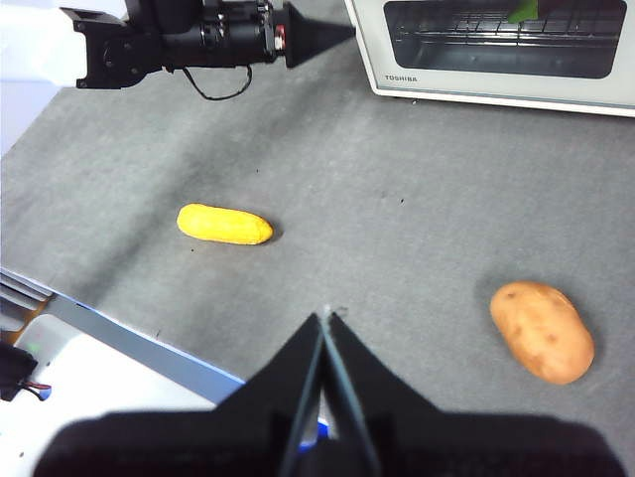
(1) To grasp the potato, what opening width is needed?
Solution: 0.061 metres
